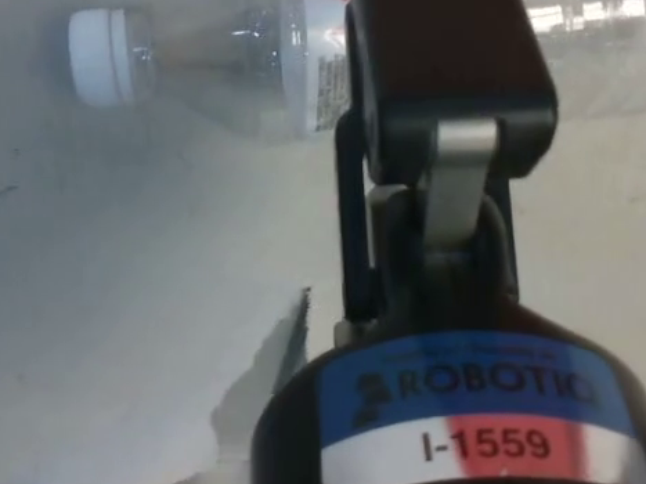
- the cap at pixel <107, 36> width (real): 2.5 centimetres
